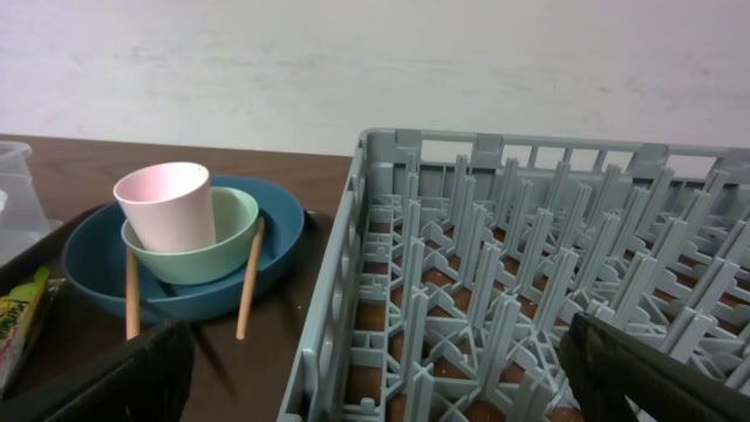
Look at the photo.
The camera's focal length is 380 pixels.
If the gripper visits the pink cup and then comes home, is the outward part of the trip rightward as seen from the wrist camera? no
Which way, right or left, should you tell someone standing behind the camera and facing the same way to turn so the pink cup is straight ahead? left
